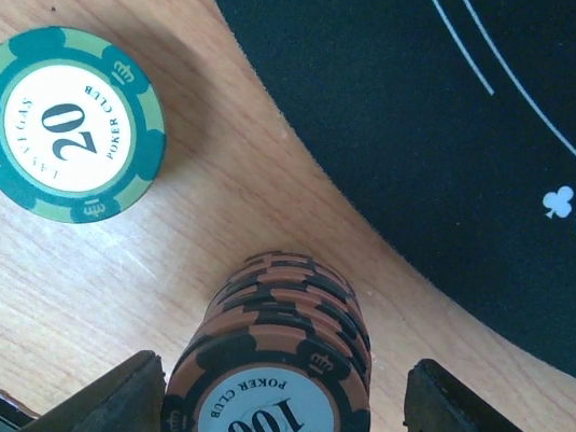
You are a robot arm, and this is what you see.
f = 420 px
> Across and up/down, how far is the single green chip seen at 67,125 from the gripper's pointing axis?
4.7 cm to the left and 5.4 cm up.
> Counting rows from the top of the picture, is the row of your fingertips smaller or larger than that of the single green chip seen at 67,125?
Larger.
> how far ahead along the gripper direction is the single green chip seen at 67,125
~1.6 cm.
